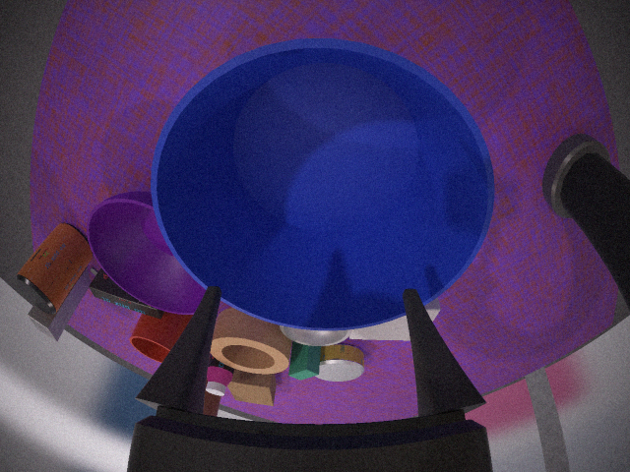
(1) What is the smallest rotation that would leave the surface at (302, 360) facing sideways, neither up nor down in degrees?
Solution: 0 deg.
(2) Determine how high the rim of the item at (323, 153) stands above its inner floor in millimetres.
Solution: 96 mm.
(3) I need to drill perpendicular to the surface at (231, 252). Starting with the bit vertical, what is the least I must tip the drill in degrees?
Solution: 84 deg.
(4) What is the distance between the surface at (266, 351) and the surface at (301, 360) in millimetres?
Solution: 58 mm.
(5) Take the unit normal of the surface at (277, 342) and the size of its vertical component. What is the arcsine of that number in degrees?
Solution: 1 deg.
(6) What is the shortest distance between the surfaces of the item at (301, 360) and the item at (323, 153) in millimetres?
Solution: 178 mm.
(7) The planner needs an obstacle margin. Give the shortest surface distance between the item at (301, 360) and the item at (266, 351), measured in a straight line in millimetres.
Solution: 5 mm.
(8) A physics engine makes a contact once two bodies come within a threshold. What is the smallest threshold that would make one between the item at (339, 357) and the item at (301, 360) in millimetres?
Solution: 9 mm.
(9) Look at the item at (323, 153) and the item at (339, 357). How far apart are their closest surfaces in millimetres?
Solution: 200 mm.
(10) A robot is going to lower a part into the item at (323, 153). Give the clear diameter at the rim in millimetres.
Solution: 179 mm.
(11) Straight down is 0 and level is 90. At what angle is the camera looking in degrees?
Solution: 40 deg.
